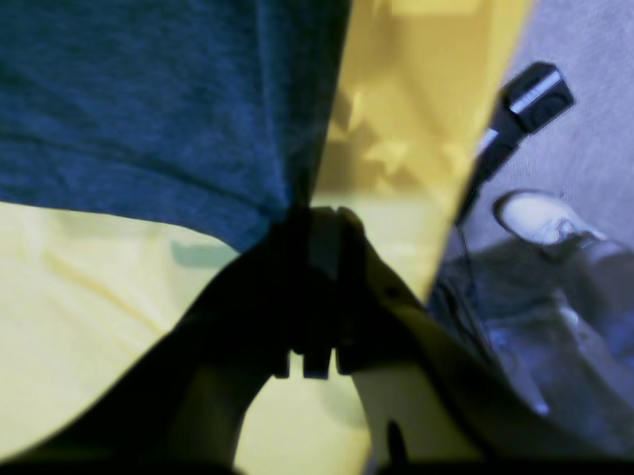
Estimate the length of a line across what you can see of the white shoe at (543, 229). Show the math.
Physical size ≈ 12.4 cm
Opposite edges: (533, 245), (563, 202)
Size in the image = √((563 − 533)² + (245 − 202)²) = 52 px
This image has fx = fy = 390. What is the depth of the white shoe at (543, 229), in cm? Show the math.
Distance from the camera = focal length × physical size / size in the image = 390 × 12.4 / 52 = 93.0 cm
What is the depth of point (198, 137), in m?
0.136
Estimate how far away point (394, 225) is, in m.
0.158
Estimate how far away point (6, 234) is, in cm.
17.0
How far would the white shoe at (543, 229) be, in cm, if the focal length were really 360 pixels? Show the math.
Distance from the camera = focal length × physical size / size in the image = 360 × 12.4 / 52 = 85.8 cm
